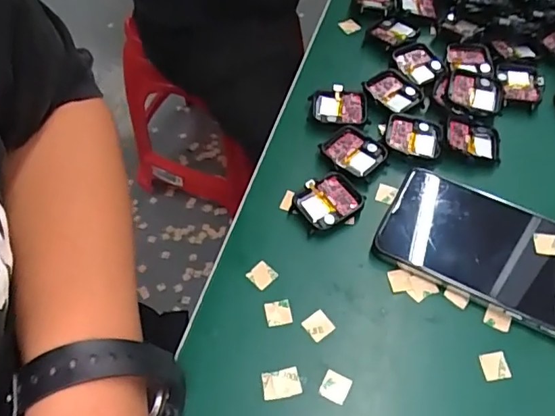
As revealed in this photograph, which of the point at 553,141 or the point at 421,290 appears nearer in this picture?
the point at 421,290

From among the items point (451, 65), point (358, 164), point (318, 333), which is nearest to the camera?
point (318, 333)

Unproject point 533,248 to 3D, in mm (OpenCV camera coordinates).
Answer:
(165, 26, 327)

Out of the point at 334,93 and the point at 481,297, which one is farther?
the point at 334,93

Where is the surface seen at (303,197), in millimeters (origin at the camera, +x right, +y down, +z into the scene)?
(18, -7, 360)

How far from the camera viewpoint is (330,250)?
1.147 feet

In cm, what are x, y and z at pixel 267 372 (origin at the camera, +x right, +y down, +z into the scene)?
(-0.6, 9.6, 30.3)

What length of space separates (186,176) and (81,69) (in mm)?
798

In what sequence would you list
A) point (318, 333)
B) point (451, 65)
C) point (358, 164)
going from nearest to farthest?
point (318, 333)
point (358, 164)
point (451, 65)

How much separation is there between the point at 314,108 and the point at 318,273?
147 mm

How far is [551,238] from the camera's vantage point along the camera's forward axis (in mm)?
330

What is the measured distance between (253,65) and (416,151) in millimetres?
470

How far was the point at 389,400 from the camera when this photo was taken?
29.4cm

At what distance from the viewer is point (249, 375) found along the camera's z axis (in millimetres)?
305

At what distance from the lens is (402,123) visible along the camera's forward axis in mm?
397

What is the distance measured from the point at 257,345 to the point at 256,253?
61 mm

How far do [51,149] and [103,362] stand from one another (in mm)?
134

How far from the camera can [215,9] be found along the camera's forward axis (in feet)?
2.374

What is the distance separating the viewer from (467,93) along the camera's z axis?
1.320ft

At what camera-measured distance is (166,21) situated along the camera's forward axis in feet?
2.524

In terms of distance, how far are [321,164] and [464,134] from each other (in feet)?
0.373

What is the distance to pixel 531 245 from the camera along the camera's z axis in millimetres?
328

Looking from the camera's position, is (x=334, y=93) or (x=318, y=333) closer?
(x=318, y=333)
